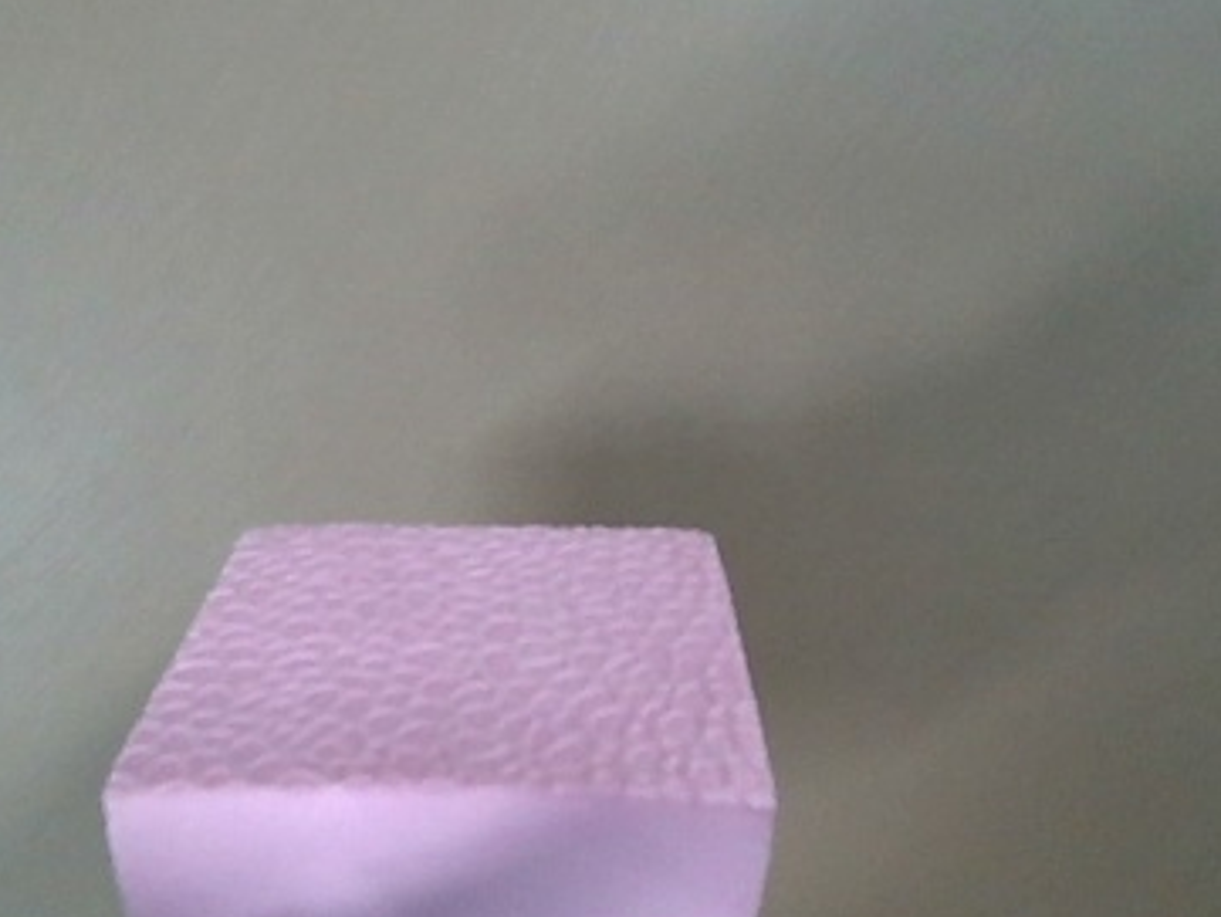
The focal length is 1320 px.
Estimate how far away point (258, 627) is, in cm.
13.6
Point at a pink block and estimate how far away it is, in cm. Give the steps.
Location: (438, 803)
Opposite edges: (126, 905), (755, 905)
Apparent span = 755 - 126 = 629 px
Actual span ≈ 5.7 cm
Distance = focal length · actual span / apparent span = 1320 · 5.7 / 629 = 12.0 cm
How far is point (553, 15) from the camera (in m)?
0.239
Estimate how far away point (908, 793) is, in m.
0.263
